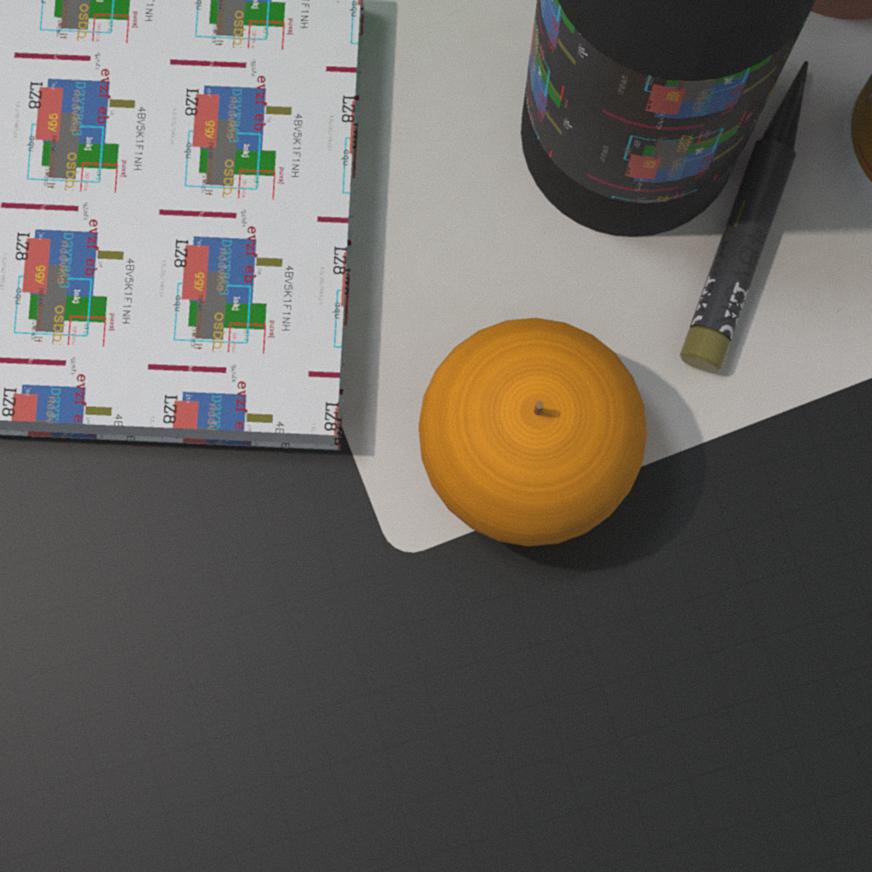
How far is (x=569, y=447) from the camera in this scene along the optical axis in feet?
1.965

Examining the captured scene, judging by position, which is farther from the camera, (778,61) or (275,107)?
(275,107)

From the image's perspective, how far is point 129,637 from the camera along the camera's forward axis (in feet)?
2.144

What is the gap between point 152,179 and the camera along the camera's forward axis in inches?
25.70

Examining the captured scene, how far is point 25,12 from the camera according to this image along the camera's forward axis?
2.176ft

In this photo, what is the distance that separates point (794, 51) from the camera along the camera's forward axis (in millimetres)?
691

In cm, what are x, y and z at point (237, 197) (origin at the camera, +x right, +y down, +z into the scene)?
(-6.5, -7.9, 65.2)

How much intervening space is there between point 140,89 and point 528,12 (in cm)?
13.9

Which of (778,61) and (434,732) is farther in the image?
(434,732)

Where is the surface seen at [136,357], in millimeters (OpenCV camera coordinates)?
(-97, -25, 642)

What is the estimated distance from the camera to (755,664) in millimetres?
653

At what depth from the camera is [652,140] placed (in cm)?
58.0

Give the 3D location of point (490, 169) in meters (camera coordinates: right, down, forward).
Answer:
(0.019, -0.092, 0.683)

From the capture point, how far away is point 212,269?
0.647 metres

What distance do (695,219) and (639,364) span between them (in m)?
0.055

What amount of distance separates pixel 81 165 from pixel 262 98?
6.4 centimetres

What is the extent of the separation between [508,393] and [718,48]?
0.136 m

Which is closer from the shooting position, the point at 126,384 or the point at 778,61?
the point at 778,61

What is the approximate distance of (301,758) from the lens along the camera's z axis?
2.121 feet

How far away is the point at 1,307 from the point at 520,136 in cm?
18.6

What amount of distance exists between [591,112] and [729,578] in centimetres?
17.1
